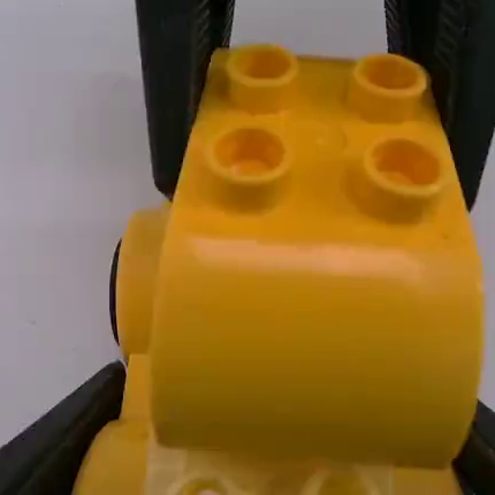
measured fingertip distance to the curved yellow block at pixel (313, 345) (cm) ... 5
